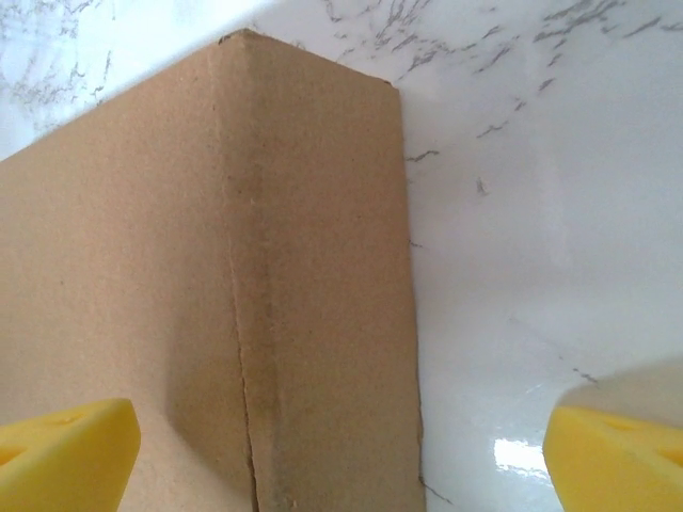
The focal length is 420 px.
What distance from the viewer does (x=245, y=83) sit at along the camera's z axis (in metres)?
0.071

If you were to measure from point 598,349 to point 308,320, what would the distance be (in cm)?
5.9

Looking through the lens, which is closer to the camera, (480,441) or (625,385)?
(625,385)

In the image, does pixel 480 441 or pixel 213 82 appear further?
pixel 480 441

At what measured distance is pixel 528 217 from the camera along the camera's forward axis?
0.091 m

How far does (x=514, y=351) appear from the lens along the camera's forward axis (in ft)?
0.315

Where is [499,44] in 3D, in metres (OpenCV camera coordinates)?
(0.034, -0.046, 0.090)

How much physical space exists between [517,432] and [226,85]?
0.097 meters

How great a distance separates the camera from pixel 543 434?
0.094m

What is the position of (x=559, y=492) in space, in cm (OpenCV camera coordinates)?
(4.7, 5.0, 9.0)

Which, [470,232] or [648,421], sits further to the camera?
[470,232]

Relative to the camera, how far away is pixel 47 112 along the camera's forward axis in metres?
0.260

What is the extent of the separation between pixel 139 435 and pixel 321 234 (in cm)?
6.3

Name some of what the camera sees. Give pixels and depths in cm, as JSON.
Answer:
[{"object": "paper box", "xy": [128, 267], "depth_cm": 9.8}]

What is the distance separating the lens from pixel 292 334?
7.9 centimetres

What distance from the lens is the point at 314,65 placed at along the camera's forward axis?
0.082m

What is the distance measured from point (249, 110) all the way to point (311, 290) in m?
0.035

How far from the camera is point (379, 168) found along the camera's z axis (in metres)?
0.099
